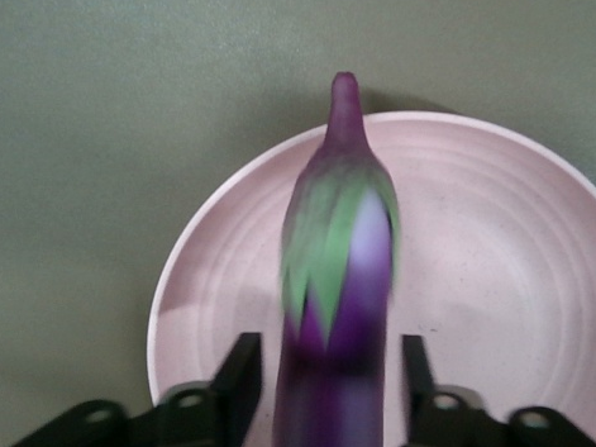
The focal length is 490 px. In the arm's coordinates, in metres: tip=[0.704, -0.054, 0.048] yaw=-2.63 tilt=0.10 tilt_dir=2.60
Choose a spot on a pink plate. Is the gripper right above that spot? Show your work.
Pink plate: at (524, 283)
Where the gripper would land: (330, 379)
Error right in the image: about 0.083 m
Error up in the image: about 0.015 m
Image right, in the arm's axes = (cos(yaw), sin(yaw)) = (cos(-2.63), sin(-2.63)) = (-0.872, -0.490)
Image up, in the arm's axes = (-sin(yaw), cos(yaw)) = (0.490, -0.872)
Move = error right * image right + error up * image up = 0.083 * (-0.872, -0.490) + 0.015 * (0.490, -0.872) = (-0.065, -0.054) m
Target = tip + move = (0.704, -0.054) + (-0.065, -0.054) = (0.639, -0.108) m
Length of the move = sqrt((-0.065)^2 + (-0.054)^2) = 0.085 m
Lined up (within 0.02 m)? 0.085 >= 0.02, so no
